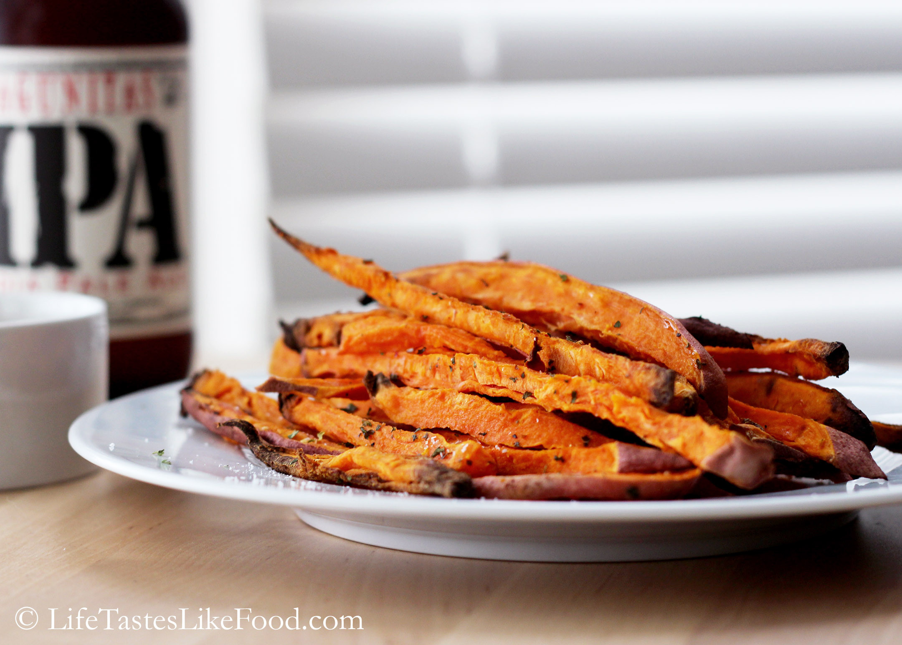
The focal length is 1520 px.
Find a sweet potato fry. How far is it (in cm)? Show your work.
Position in the image: (578, 399)
Edge pixels: (307, 349), (769, 461)
Size in the image = √((769 - 307)² + (461 - 349)²) = 475 px
Actual size ≈ 11.3 cm
Depth = focal length · actual size / size in the image = 1520 · 11.3 / 475 = 36.2 cm
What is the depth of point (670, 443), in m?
0.350
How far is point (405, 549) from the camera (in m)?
0.385
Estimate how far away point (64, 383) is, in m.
0.479
